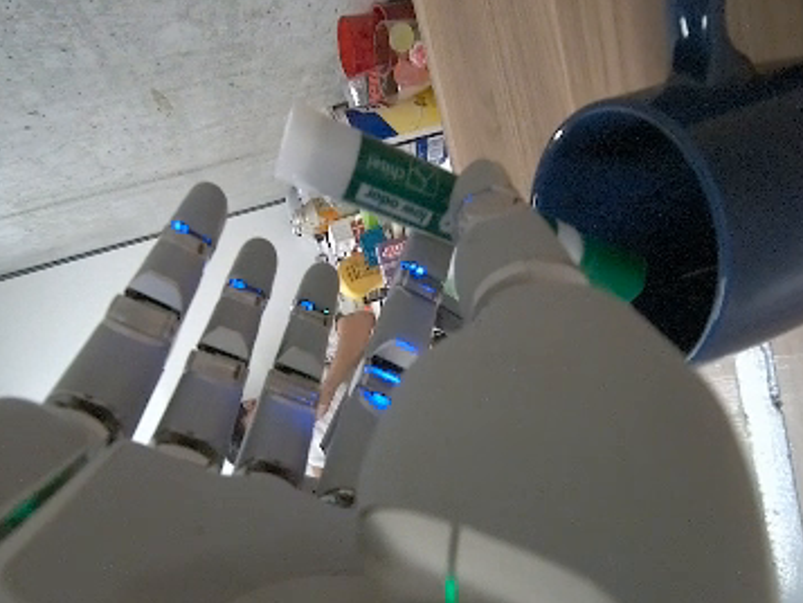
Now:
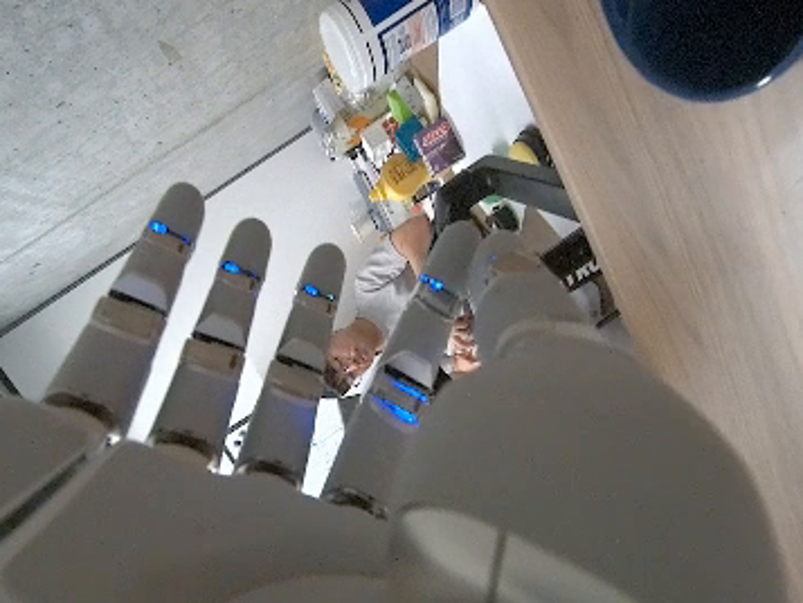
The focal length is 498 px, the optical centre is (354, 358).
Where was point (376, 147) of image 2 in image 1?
[340, 241]
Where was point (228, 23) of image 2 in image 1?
[225, 93]
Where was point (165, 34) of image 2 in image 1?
[159, 84]
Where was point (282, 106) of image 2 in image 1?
[261, 174]
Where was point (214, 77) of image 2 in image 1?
[200, 133]
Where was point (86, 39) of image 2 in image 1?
[77, 65]
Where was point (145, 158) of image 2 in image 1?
[110, 183]
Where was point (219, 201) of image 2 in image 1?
hidden
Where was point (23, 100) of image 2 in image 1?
out of view
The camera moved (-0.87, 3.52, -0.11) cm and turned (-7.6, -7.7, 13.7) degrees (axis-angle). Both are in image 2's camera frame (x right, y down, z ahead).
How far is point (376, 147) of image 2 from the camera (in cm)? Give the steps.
Match in image 1: (340, 241)
Lens distortion: small, but non-square pixels can throw off triangulation
Depth by eye ≈ 121.2 cm
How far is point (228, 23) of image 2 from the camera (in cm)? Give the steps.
Match in image 1: (225, 93)
Lens distortion: small, but non-square pixels can throw off triangulation
Depth by eye ≈ 89.8 cm
